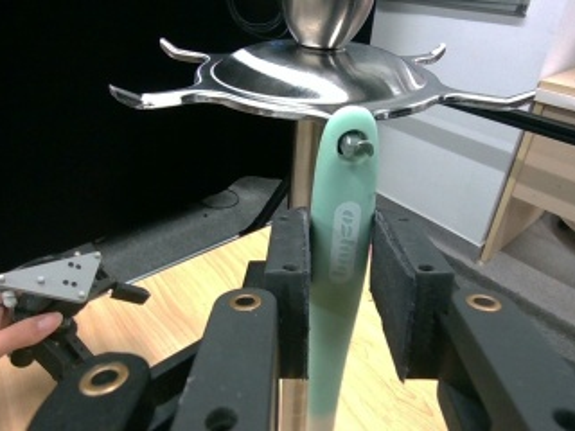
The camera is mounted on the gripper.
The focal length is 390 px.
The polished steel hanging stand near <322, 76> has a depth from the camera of 11.6 centimeters.
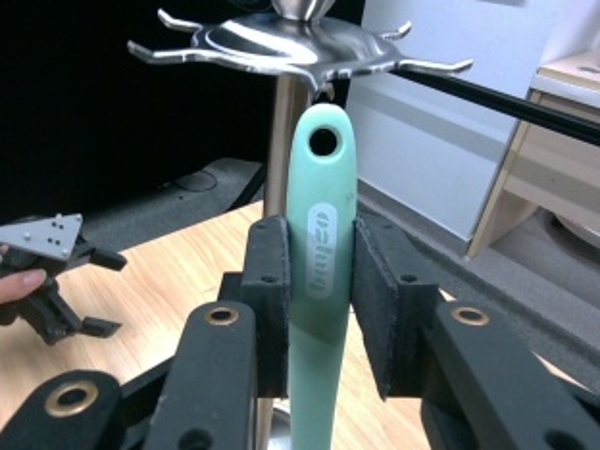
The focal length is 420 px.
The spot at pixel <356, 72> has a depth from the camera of 14.4 centimeters.
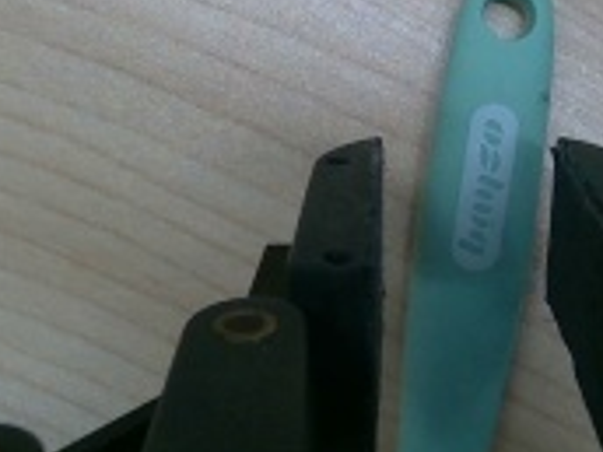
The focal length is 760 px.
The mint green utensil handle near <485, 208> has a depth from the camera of 9.4 centimeters.
